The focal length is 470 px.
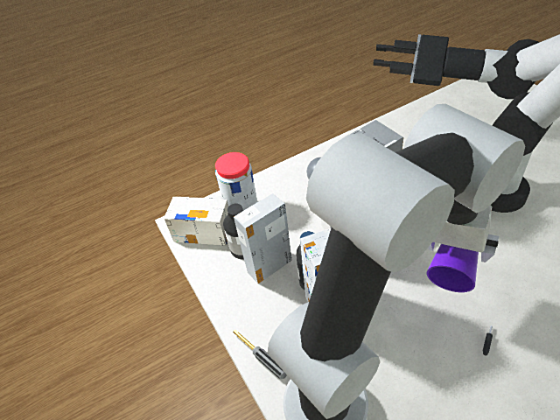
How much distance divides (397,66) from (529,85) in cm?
26.1

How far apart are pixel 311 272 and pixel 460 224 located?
0.794ft

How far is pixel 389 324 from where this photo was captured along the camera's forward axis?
847 millimetres

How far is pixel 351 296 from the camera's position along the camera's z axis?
1.658ft

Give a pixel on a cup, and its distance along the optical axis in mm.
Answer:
(451, 276), 790 mm

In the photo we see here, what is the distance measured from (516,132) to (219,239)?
61.7cm

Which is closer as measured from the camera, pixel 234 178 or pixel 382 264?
pixel 382 264

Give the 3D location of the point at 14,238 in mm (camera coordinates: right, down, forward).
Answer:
(-1139, 122, 2022)

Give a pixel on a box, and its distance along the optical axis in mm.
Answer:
(197,220), 961 mm

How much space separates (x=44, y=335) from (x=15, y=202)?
793 millimetres

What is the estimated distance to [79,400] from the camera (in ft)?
4.936

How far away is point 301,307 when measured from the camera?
0.618 metres

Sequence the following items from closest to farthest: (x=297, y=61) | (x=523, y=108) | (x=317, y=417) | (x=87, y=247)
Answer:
(x=317, y=417) → (x=523, y=108) → (x=87, y=247) → (x=297, y=61)

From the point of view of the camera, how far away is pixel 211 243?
3.316 ft

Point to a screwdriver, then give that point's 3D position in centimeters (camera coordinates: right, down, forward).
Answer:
[263,357], at (-2.8, 25.4, 80.7)

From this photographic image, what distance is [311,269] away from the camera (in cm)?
75.5

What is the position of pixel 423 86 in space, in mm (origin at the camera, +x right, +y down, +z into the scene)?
(772, -668, 2519)

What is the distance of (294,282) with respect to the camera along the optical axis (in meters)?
0.928

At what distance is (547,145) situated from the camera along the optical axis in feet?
3.705

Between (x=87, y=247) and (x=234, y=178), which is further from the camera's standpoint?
(x=87, y=247)
